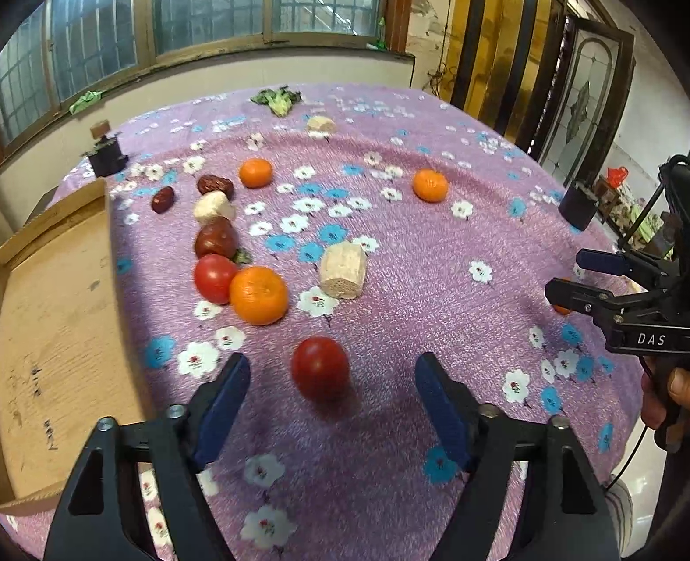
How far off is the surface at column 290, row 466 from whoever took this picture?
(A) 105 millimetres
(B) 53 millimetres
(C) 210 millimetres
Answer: (A)
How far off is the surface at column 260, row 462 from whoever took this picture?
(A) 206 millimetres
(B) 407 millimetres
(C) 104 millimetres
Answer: (C)
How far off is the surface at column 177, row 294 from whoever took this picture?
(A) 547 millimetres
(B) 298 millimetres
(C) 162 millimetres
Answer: (C)
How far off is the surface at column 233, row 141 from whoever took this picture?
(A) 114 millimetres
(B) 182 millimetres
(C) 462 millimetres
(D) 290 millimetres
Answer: (D)
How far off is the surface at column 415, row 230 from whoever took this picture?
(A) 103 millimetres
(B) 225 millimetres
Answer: (B)
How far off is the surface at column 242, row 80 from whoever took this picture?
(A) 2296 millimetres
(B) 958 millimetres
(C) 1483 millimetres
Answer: (B)
